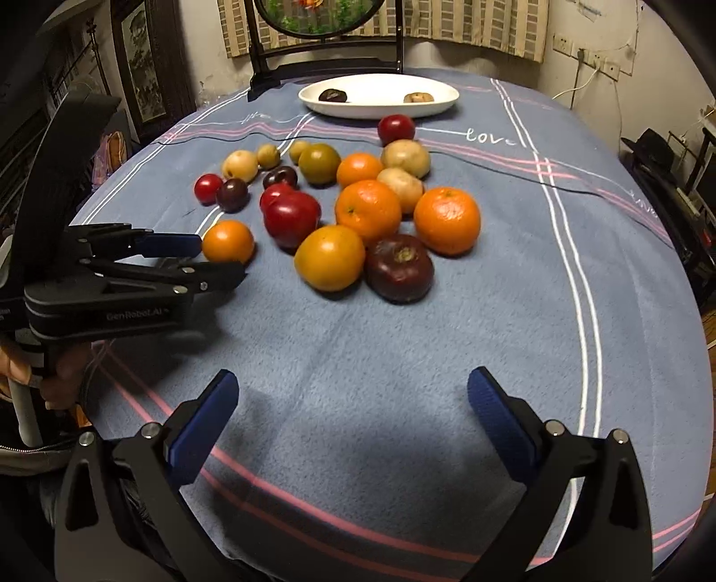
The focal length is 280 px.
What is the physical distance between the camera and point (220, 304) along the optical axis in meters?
0.163

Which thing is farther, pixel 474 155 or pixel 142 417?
pixel 474 155

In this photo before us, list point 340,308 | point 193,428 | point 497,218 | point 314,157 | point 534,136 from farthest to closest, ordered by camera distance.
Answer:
1. point 534,136
2. point 314,157
3. point 497,218
4. point 340,308
5. point 193,428

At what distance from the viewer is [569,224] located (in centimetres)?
18.7

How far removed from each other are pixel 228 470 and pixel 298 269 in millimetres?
116

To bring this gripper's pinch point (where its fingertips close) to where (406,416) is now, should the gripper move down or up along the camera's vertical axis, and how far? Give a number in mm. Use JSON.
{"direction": "down", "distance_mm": 22}

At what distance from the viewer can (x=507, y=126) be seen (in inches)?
11.91

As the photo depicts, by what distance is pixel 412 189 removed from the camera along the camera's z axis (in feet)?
0.586

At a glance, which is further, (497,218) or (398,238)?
(497,218)

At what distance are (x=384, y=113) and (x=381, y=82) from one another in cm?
21.8

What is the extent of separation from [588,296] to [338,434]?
0.616 ft

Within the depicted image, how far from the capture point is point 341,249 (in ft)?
0.468

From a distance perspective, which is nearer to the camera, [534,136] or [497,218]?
[497,218]

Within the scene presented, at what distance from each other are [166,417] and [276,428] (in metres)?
0.066

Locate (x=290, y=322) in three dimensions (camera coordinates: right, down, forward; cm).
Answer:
(-3.7, 1.7, 15.3)

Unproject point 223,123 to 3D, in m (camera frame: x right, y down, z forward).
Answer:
(-0.242, -0.314, 0.397)

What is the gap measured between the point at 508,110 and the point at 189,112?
165.4 centimetres

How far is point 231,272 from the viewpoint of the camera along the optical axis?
6.23 inches

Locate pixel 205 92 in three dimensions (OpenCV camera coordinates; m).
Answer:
(-0.912, -1.224, 1.166)

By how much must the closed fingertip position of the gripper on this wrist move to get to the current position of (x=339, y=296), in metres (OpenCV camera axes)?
(-0.010, -0.034, 0.034)

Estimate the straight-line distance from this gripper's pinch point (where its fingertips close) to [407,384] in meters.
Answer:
0.027

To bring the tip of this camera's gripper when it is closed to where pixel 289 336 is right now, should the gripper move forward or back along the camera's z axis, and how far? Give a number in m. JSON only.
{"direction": "forward", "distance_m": 0.019}

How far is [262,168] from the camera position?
266mm

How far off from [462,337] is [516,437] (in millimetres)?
78

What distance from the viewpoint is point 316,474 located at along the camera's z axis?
0.100m

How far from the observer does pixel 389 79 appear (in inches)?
16.22

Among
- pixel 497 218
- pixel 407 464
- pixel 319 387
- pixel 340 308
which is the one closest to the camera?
pixel 407 464
